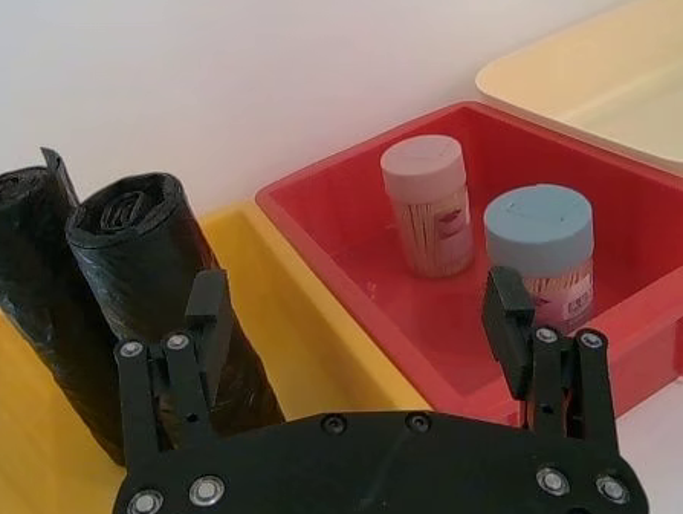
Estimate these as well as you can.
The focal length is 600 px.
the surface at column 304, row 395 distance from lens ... 33.7 centimetres.
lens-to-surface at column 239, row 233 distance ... 39.3 centimetres.
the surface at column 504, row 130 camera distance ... 40.8 centimetres.
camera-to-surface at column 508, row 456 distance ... 11.2 centimetres.
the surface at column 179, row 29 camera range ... 39.3 centimetres.
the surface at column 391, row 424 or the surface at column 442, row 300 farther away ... The surface at column 442, row 300.
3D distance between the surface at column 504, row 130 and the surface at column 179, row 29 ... 23.0 centimetres.
